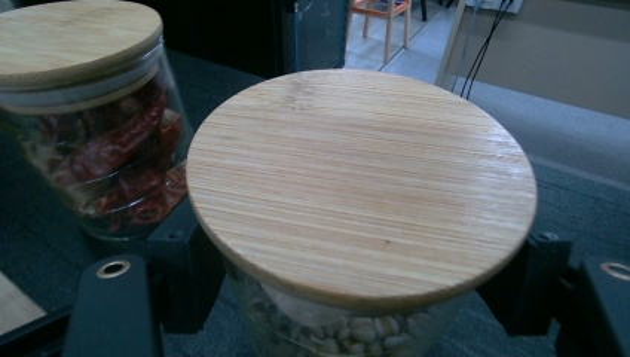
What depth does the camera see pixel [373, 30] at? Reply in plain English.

Pixel [373, 30] lies at roughly 2491 millimetres from the camera.

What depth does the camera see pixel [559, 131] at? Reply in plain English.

Pixel [559, 131] lies at roughly 1607 millimetres from the camera.

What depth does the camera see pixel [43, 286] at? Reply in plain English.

Pixel [43, 286] lies at roughly 341 millimetres from the camera.

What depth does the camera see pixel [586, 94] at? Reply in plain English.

Pixel [586, 94] lies at roughly 1098 millimetres from the camera.

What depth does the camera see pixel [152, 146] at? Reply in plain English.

Pixel [152, 146] lies at roughly 127 millimetres from the camera.

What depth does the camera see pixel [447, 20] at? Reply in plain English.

Pixel [447, 20] lies at roughly 2757 millimetres from the camera.

